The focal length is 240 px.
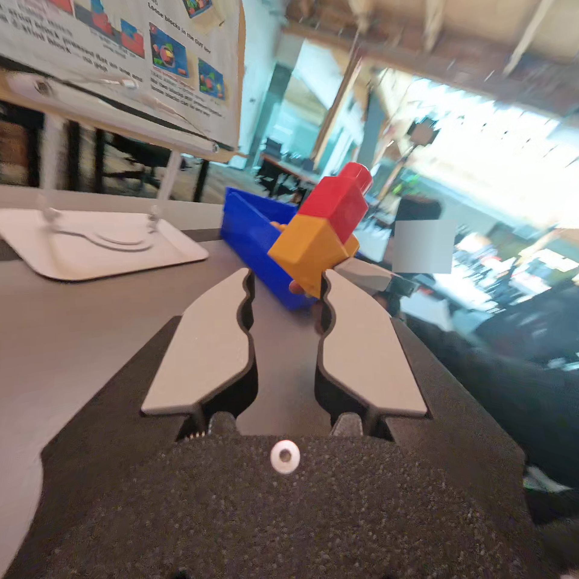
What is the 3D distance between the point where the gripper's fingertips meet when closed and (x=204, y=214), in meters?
0.539

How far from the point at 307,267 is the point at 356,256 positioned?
0.119 m

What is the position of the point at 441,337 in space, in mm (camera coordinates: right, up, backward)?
(212, -67, -339)

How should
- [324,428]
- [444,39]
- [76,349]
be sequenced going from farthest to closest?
[444,39]
[324,428]
[76,349]

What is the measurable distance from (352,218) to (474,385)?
0.312 meters

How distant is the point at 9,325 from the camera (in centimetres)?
19.9

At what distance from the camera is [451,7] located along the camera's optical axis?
131.22 inches

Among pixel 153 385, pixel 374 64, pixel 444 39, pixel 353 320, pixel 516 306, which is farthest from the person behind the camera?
pixel 374 64

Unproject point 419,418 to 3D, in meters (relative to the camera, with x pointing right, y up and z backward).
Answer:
(0.033, -0.032, -0.061)

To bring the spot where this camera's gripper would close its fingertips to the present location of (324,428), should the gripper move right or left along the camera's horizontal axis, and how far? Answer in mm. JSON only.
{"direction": "right", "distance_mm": 37}

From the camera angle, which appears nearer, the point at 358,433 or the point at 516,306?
the point at 358,433

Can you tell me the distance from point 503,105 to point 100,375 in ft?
19.030

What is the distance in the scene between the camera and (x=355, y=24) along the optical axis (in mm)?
4434

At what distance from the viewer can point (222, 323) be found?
3.48 inches

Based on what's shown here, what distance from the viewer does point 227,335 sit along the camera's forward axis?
83mm

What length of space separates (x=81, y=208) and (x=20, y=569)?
1.606 ft

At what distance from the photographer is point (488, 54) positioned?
11.915 ft

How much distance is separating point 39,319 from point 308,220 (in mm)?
248

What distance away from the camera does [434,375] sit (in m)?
0.071

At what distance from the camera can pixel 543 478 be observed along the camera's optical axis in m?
0.286

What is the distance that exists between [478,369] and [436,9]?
509.3 centimetres

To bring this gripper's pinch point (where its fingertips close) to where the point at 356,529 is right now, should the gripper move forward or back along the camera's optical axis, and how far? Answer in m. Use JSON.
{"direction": "back", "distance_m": 0.103}

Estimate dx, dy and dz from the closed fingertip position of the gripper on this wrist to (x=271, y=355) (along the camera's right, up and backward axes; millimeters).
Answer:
(-21, -90, -154)

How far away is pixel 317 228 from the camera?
163 mm

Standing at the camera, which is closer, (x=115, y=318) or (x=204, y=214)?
(x=115, y=318)

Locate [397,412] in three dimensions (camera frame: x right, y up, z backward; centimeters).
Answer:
(2.8, -3.1, -6.2)

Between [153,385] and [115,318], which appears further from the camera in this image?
[115,318]
